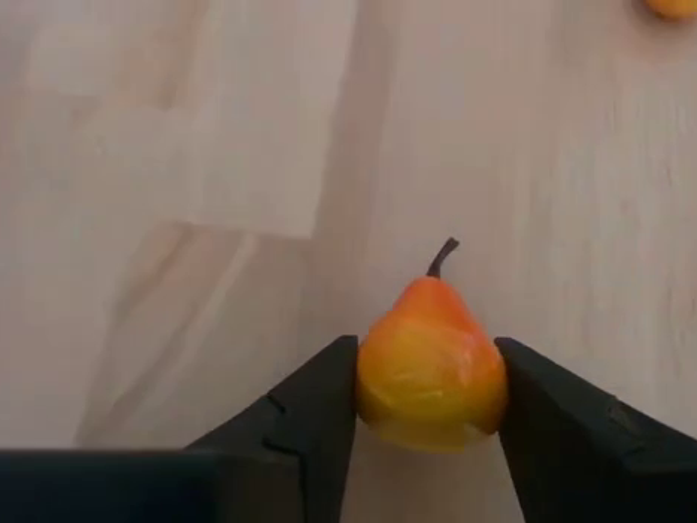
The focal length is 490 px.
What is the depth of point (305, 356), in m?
0.121
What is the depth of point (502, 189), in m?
0.136
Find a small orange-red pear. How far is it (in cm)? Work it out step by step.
Pixel: (430, 366)
Opposite edges: (398, 301), (454, 450)
Apparent span = √((454 - 398)² + (450 - 301)²) = 159 px
Real span ≈ 3.2 cm
Distance = focal length · real span / apparent span = 490 · 3.2 / 159 = 9.9 cm
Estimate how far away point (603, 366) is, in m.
0.123
